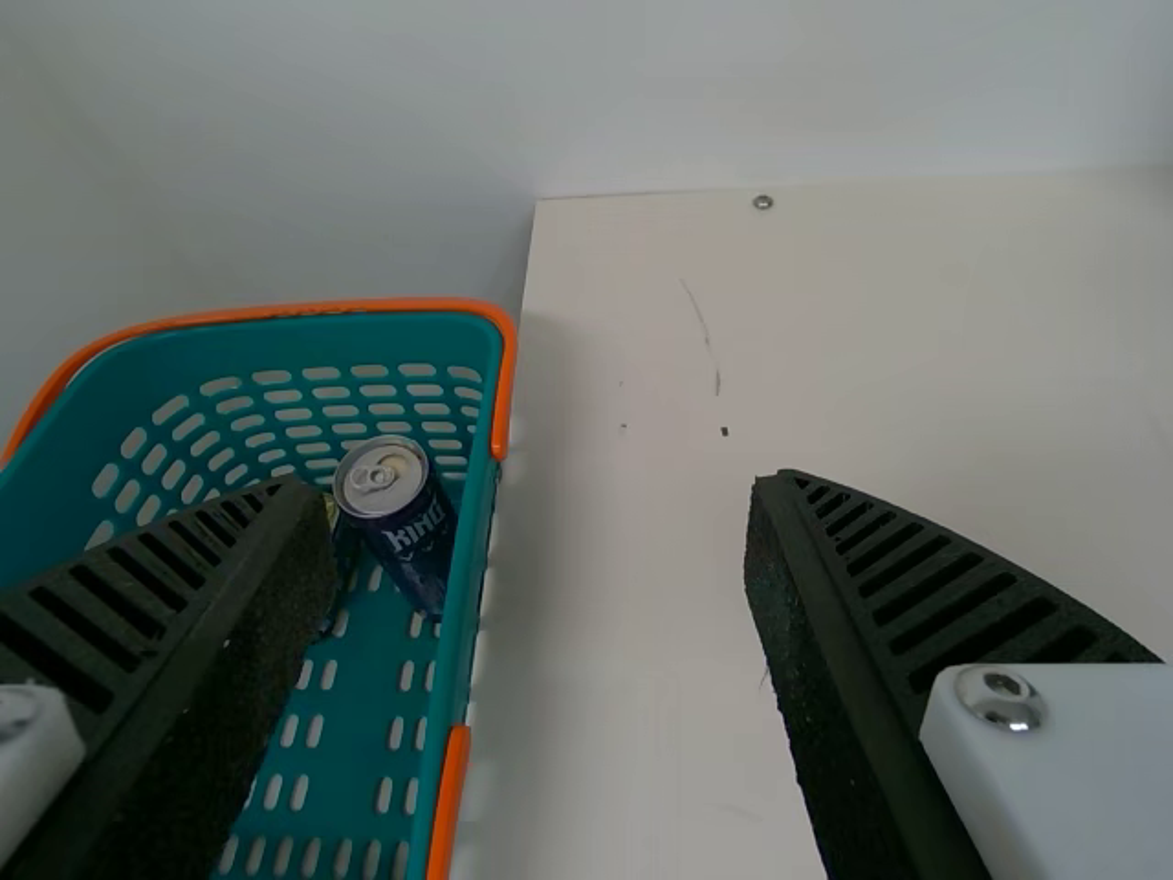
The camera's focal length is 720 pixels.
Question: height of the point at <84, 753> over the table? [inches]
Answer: It's 10.8 inches up.

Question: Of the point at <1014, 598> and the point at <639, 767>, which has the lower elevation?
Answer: It's the point at <639, 767>.

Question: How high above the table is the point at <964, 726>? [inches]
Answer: Its height is 10.6 inches.

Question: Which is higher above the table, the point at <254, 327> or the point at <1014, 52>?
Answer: The point at <1014, 52> is higher.

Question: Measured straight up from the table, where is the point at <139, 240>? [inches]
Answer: It's 0.0 inches up.

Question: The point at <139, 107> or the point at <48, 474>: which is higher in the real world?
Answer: The point at <139, 107> is higher.

